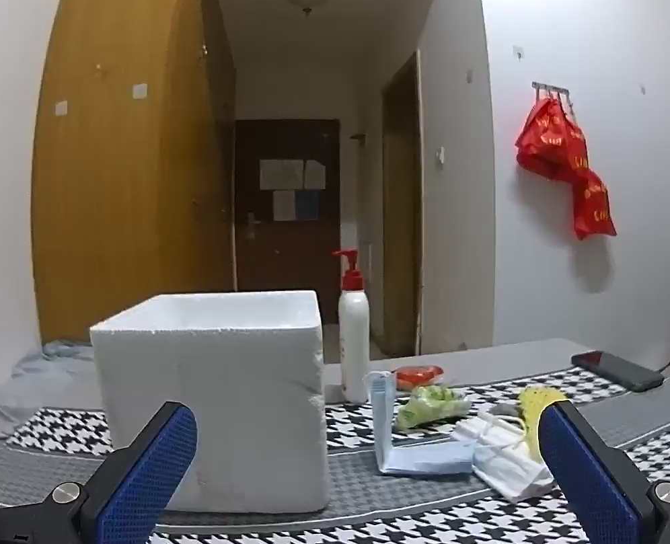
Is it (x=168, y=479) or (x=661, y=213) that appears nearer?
(x=168, y=479)

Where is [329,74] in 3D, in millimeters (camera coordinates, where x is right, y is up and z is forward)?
(-86, 2035, 3945)

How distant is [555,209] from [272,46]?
2.864 m

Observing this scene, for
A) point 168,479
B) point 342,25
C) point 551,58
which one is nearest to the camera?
point 168,479

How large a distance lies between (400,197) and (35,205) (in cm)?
241.5

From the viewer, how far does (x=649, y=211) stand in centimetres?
163.2

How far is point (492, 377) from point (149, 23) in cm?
172.6

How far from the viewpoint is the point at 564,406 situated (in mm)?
95

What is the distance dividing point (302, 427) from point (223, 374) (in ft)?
0.232

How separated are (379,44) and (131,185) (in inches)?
98.58

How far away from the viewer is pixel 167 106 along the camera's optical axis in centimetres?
147.8

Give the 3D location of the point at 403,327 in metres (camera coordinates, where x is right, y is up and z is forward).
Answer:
(0.526, -0.428, 3.123)

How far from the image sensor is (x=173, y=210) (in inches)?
66.71

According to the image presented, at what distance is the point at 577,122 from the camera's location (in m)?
1.525

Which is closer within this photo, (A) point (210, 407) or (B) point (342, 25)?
(A) point (210, 407)

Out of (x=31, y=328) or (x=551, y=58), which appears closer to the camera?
(x=31, y=328)

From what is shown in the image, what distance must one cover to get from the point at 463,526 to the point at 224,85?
135.09 inches

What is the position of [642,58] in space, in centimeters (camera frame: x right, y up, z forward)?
(163.5, 118.9, 155.8)

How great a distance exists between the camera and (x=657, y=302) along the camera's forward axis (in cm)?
169.2

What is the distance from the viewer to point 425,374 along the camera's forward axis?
1.833 ft

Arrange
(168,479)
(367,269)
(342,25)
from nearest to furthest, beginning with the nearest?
(168,479), (342,25), (367,269)

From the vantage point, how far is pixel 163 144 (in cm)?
147.7

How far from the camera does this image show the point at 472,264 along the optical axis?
1.730 metres
